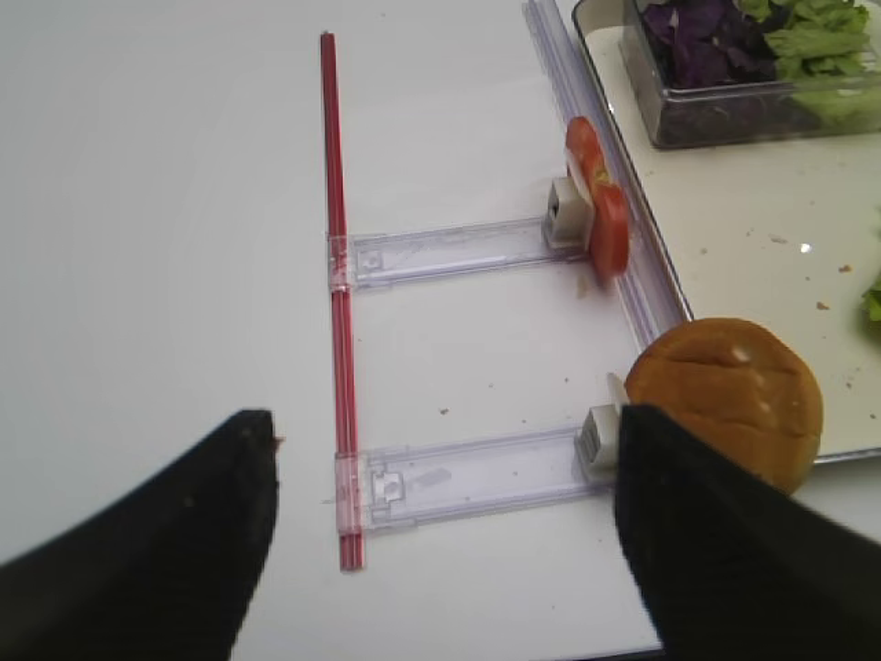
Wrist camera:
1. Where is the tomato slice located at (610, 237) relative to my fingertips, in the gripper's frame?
right: 3.5 in, then down: 1.1 in, then forward: 9.1 in
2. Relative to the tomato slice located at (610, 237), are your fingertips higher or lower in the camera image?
lower
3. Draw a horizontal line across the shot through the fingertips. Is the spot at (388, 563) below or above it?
below
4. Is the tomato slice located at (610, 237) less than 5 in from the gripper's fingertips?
no
